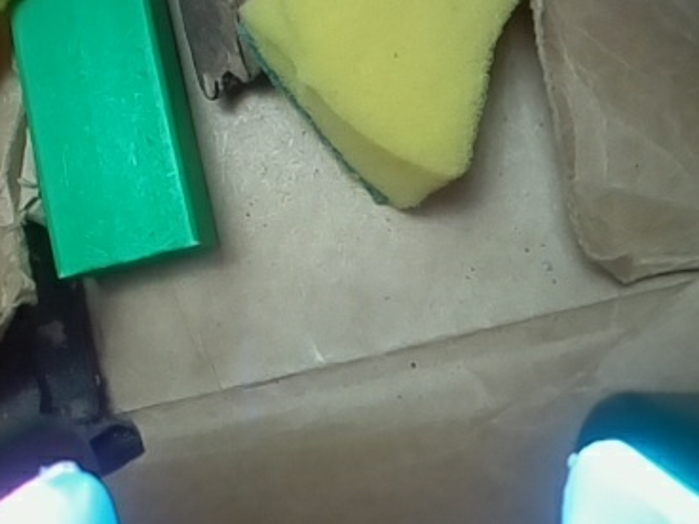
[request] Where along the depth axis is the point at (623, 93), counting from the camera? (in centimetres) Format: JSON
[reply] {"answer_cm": 11.4}
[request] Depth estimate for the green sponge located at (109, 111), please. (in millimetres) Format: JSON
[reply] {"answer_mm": 115}
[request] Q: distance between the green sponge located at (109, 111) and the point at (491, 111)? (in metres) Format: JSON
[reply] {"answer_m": 0.073}
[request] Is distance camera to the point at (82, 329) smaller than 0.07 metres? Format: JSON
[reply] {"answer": false}
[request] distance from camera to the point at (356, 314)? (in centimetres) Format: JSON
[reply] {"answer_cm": 12.7}
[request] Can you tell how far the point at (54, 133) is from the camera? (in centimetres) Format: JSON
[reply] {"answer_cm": 11.5}
